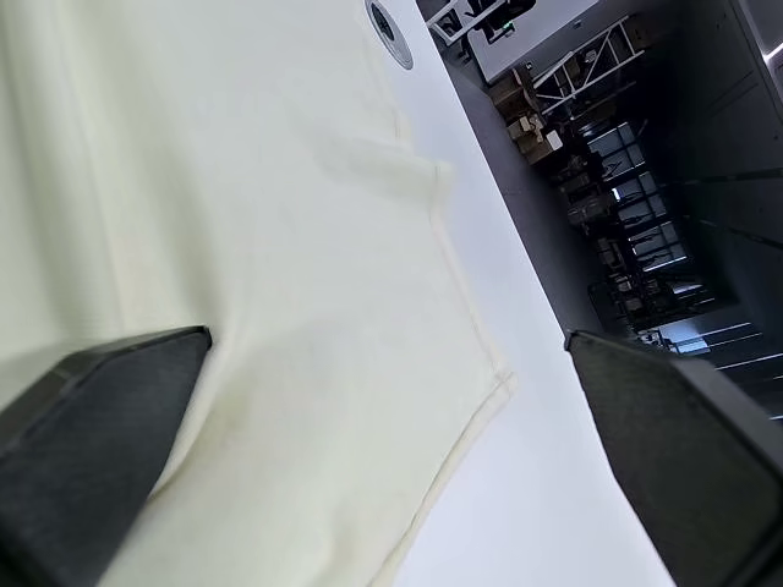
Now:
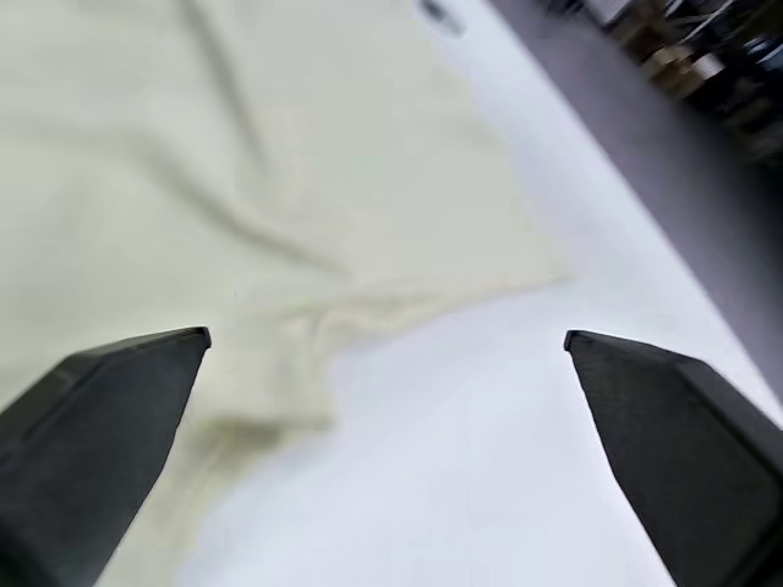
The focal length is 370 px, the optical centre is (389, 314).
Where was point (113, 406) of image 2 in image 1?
on the gripper
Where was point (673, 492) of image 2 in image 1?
on the gripper
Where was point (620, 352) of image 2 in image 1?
on the gripper
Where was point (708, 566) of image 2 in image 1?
on the gripper
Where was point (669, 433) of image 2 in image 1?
on the gripper
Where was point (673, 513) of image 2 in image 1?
on the gripper
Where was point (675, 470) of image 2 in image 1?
on the gripper
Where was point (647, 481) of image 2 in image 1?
on the gripper
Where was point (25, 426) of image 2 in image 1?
on the gripper
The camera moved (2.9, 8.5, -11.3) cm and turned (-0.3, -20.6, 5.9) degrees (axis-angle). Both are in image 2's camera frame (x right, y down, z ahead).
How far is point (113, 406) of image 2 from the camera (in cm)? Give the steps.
In image 1: it moves with the camera, so can't triangulate
Depth ~ 6.4 cm
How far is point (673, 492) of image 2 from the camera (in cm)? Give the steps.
In image 1: it moves with the camera, so can't triangulate
Depth ~ 6.2 cm
